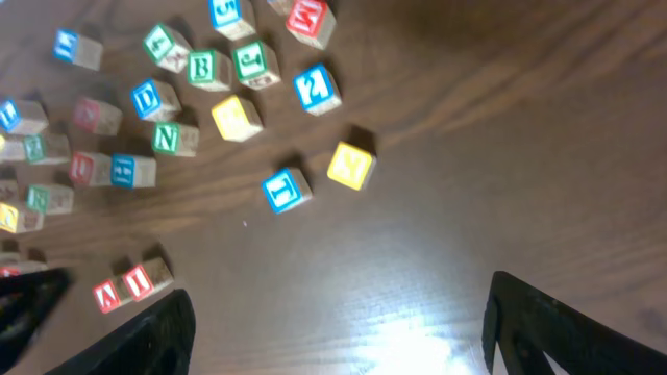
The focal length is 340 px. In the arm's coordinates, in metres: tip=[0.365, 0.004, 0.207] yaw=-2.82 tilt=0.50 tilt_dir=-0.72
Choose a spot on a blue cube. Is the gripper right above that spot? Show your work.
Blue cube: at (316, 86)
Where the gripper would land: (395, 225)
Gap right in the picture ≈ -0.065 m
Gap up in the picture ≈ 0.119 m
Picture right, in the arm's axes = (cos(yaw), sin(yaw)) = (cos(-2.82), sin(-2.82)) = (-0.949, -0.316)
Picture up, in the arm's axes = (-sin(yaw), cos(yaw)) = (0.316, -0.949)
Move = gap right × picture right + gap up × picture up = -0.065 × (-0.949, -0.316) + 0.119 × (0.316, -0.949) = (0.099, -0.092) m
Target = tip + move = (0.365, 0.004) + (0.099, -0.092) = (0.464, -0.088) m
Length of the move = √(0.099² + (-0.092)²) = 0.135 m
Lined up (within 0.02 m)? 0.135 ≥ 0.02, so no
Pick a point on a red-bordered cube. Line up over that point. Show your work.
Red-bordered cube: at (138, 280)
Where the gripper would land: (395, 225)
Gap right in the picture ≈ -0.259 m
Gap up in the picture ≈ -0.066 m
Picture right, in the arm's axes = (cos(yaw), sin(yaw)) = (cos(-2.82), sin(-2.82)) = (-0.949, -0.316)
Picture up, in the arm's axes = (-sin(yaw), cos(yaw)) = (0.316, -0.949)
Move = gap right × picture right + gap up × picture up = -0.259 × (-0.949, -0.316) + (-0.066) × (0.316, -0.949) = (0.225, 0.144) m
Target = tip + move = (0.365, 0.004) + (0.225, 0.144) = (0.590, 0.148) m
Length of the move = √(0.225² + 0.144²) = 0.267 m
Already lined up (within 0.02 m)? 0.267 ≥ 0.02, so no
